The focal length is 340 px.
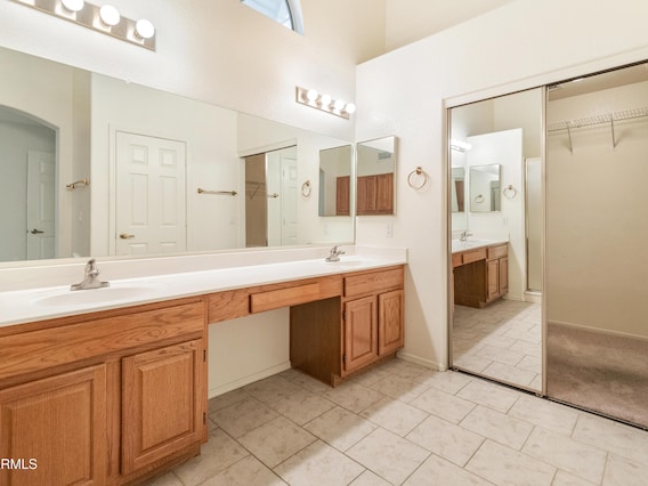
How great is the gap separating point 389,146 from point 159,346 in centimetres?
225

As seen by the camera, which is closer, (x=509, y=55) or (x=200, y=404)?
(x=200, y=404)

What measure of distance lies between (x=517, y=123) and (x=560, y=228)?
30.4 inches

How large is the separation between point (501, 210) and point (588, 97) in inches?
33.3

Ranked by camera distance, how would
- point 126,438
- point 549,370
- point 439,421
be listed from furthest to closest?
point 549,370, point 439,421, point 126,438

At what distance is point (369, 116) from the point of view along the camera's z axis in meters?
2.97

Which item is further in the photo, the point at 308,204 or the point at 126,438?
the point at 308,204

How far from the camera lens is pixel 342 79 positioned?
2943 millimetres

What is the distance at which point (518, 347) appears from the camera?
93.0 inches

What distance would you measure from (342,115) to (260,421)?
2416 millimetres

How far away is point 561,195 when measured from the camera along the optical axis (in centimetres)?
229

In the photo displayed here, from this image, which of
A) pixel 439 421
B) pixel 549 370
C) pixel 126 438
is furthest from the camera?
pixel 549 370

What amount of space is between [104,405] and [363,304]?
1.59m

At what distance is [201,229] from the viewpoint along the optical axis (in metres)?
2.10

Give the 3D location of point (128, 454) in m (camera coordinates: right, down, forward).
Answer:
(-0.77, 0.84, 1.32)

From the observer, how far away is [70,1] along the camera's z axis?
1.58 metres

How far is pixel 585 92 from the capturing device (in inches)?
83.4

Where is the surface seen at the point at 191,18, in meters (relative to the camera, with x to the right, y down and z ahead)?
(-0.78, -1.32, 1.98)

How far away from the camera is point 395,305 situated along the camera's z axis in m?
2.65

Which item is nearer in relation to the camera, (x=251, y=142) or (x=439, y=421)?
(x=439, y=421)

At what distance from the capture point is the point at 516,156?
235 centimetres

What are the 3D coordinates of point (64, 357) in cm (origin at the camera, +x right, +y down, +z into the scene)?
(-90, 40, 116)

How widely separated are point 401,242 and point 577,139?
1408mm
